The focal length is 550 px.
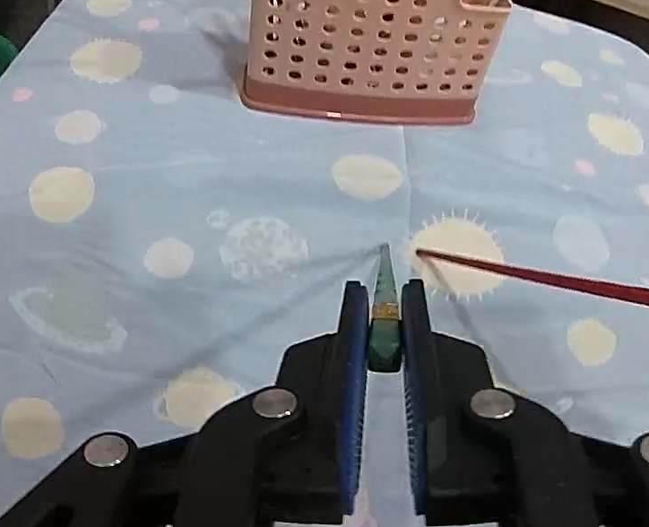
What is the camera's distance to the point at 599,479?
0.06 meters

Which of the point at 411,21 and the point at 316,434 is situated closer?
the point at 316,434

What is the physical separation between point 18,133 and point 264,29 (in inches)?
7.67

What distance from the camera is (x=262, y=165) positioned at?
364 millimetres

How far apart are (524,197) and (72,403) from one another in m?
0.32

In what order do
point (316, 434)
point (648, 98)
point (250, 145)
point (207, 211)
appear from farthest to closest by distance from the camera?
1. point (648, 98)
2. point (250, 145)
3. point (207, 211)
4. point (316, 434)

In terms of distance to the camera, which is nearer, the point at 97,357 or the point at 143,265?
the point at 97,357

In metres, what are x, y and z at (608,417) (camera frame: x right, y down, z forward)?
(0.162, 0.098, 0.286)

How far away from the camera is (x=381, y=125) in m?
0.40

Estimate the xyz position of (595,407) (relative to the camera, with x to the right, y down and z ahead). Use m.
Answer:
(0.155, 0.091, 0.290)

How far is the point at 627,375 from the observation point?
303 mm

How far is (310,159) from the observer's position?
37.3cm

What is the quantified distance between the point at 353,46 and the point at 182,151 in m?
0.14

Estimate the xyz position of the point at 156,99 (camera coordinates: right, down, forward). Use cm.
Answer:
(-12.8, -11.7, 38.6)

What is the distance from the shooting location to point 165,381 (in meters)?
0.27

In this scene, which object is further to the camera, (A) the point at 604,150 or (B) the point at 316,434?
(A) the point at 604,150

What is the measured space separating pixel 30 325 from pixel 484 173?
0.32 m

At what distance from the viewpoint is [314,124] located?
39.6cm

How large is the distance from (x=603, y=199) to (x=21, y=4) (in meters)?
0.77

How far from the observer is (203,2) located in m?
0.47

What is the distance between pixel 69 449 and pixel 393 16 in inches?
12.67

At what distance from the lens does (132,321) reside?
0.29 meters

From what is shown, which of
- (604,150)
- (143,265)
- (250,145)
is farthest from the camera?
(604,150)
